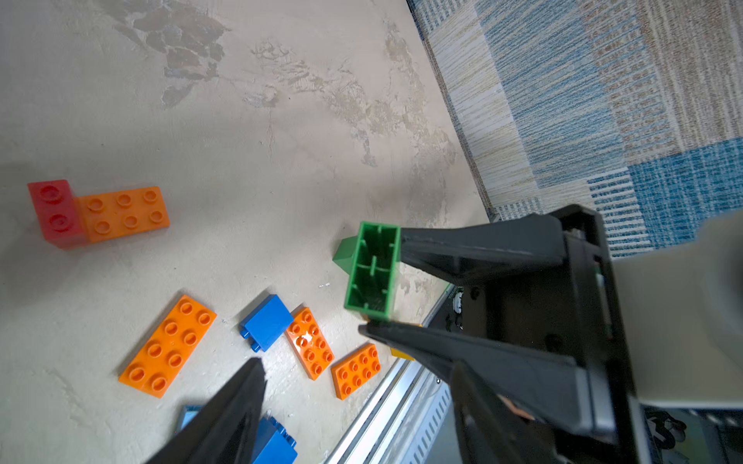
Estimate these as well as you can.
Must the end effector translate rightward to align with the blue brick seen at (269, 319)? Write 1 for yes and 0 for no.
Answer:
0
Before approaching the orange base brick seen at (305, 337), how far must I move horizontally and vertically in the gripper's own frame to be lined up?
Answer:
Move the gripper 5.5cm left and 13.0cm down.
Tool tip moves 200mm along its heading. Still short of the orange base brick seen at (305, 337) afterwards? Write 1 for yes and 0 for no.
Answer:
0
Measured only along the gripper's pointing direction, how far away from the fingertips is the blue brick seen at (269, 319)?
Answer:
I'd say 11.6cm.
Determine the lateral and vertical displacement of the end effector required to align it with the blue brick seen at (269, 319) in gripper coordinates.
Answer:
The gripper should go 8.3cm left and 9.4cm down.
